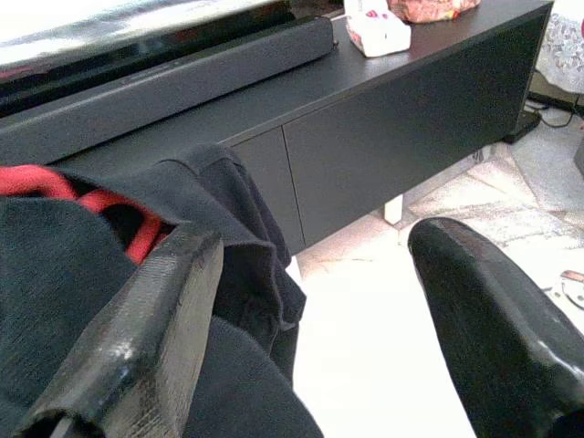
[INFO] far object the surface at 343,261 vs the surface at 436,271: The surface at 343,261.
[INFO] the surface at 387,296 vs the surface at 30,123 nearer camera: The surface at 30,123.
[INFO] the surface at 505,109 z distance from camera: 90.0 centimetres.
[INFO] the surface at 343,261 ↔ the surface at 387,296 distance: 16.0 centimetres.
[INFO] distance from camera to the surface at 532,24: 79.8 centimetres.
[INFO] est. distance the surface at 30,123 to the surface at 505,109: 99.9 centimetres.
[INFO] depth at the surface at 363,338: 86.2 centimetres.
[INFO] 3D distance between the surface at 363,338 and the surface at 436,271: 82.9 centimetres.
